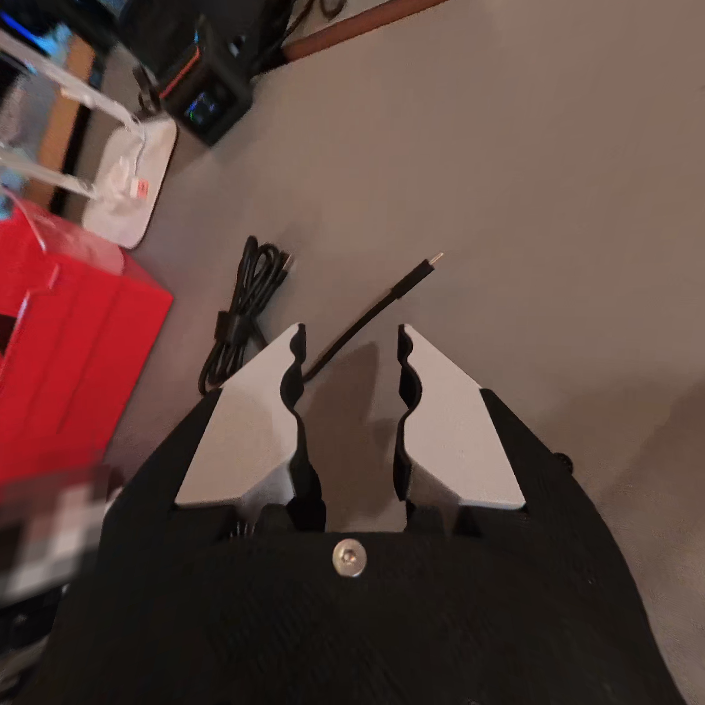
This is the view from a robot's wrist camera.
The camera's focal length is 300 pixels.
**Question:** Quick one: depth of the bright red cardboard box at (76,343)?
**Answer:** 25.9 centimetres

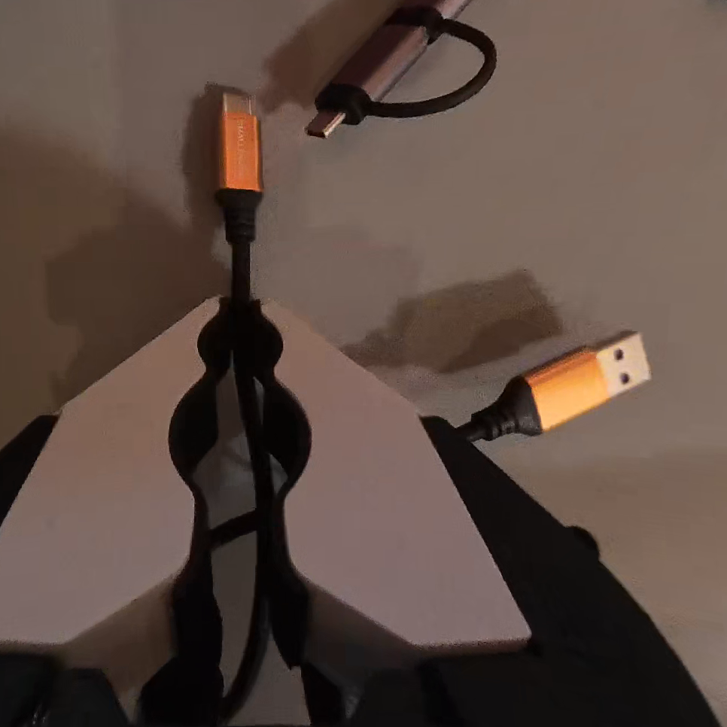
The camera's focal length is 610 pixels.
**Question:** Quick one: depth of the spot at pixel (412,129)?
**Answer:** 16.2 centimetres

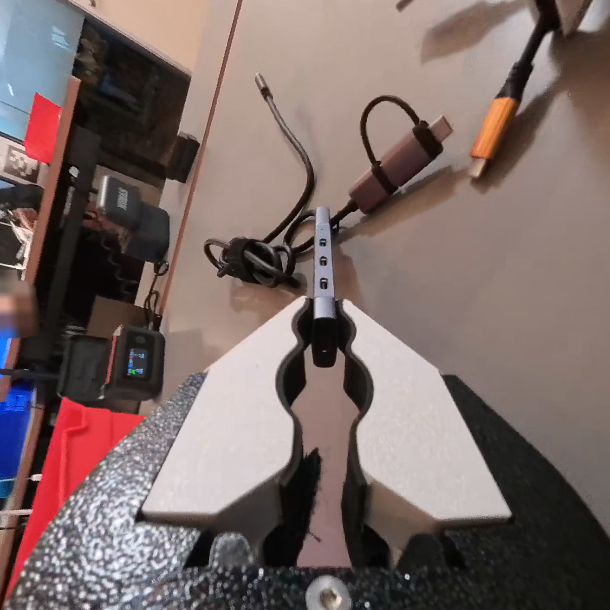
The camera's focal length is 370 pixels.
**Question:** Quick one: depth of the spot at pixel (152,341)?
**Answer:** 43.4 centimetres

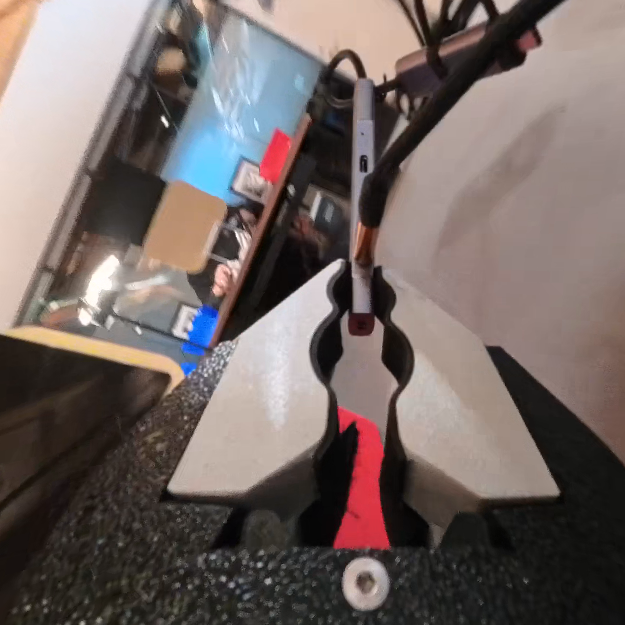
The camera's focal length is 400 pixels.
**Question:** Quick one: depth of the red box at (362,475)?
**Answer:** 25.0 centimetres

